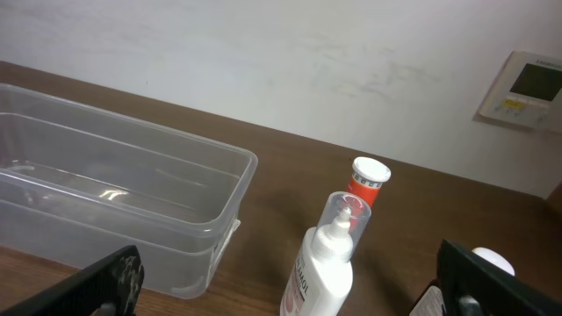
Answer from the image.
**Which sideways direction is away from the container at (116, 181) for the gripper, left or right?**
right

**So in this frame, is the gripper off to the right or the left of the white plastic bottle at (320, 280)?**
left

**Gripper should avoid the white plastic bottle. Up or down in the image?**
up

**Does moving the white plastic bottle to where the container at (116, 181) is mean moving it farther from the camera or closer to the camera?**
farther

